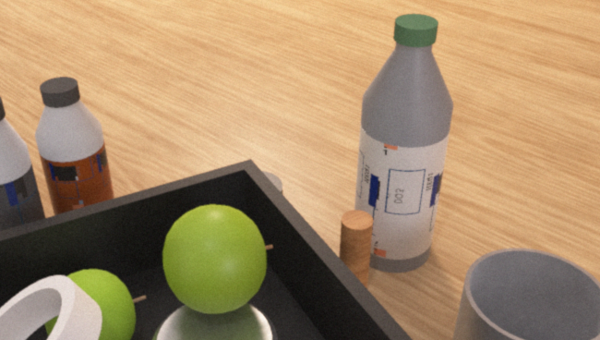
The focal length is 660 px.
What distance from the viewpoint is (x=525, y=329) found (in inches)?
19.39

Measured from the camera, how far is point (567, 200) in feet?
2.110

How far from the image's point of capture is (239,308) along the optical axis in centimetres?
46.3

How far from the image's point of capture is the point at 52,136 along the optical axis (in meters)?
0.528

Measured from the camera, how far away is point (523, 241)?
591 mm

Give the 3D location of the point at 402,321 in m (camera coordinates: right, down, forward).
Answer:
(0.078, 0.116, 0.510)

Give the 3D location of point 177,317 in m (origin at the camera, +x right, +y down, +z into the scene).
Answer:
(-0.085, 0.102, 0.455)

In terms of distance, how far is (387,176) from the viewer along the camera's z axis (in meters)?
0.504

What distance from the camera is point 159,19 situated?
1.020 meters

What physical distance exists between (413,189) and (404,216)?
0.026 m

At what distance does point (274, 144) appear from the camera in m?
0.720

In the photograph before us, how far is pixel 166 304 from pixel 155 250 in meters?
0.049

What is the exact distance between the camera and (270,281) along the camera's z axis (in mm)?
540

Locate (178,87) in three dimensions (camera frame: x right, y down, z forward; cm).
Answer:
(-15.4, -10.5, 83.1)
